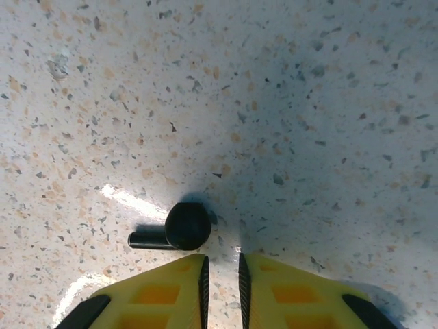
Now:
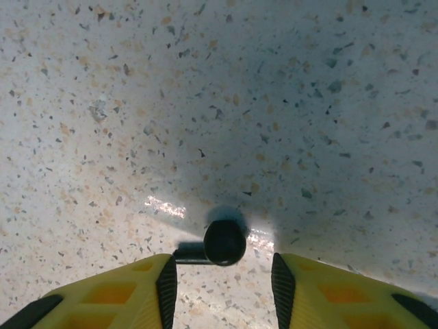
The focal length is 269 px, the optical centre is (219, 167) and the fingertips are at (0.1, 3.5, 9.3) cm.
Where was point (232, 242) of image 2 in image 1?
[196, 228]
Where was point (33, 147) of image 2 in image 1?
out of view
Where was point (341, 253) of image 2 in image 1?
[306, 245]
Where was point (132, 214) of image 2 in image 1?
[86, 189]
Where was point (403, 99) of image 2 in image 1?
[381, 92]
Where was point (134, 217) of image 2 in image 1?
[88, 193]
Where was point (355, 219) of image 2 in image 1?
[323, 210]
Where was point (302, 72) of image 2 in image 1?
[287, 52]
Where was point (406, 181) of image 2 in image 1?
[375, 174]
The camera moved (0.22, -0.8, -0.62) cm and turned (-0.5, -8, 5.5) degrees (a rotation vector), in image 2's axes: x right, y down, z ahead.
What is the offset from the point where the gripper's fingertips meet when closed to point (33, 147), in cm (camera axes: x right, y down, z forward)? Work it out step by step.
Match in image 1: out of view, so can't triangulate
Estimated depth: about 11.4 cm
Right of the camera = (x - centre x) * depth / focal length = (33 - 219) * 11.4 / 269 = -7.9 cm
Down from the camera = (y - centre y) * depth / focal length = (147 - 167) * 11.4 / 269 = -0.8 cm
Offset = (right, down, depth) - fingertips = (-7.9, -0.8, 11.4) - (0.1, 3.5, 9.3) = (-8.0, -4.3, 2.1) cm
Between the fingers? no
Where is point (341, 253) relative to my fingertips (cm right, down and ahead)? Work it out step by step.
Match in image 1: (306, 245)
Lens distortion: small
With the camera's turn undone = (306, 245) rotated by (0.5, 8, -5.5) degrees = (357, 236)
Shift in y = 236 - 253 = -17 px
Pixels from centre = 236 - 167 = 69 px
Depth = (focal length * move down - pixels from centre * move ahead) / shift = (269 * (-0.8) - 69 * (-0.62)) / (-17) = (-215.2 - (-42.78)) / (-17) = -172.42 / (-17) = 10.1 cm
Right of the camera = (x - centre x) * depth / focal length = (341 - 219) * 10.1 / 269 = 4.6 cm
Down from the camera = (y - centre y) * depth / focal length = (253 - 167) * 10.1 / 269 = 3.2 cm
Offset = (right, down, depth) - fingertips = (4.6, 3.2, 10.1) - (0.1, 3.5, 9.3) = (4.5, -0.3, 0.8) cm
Between the fingers? maybe
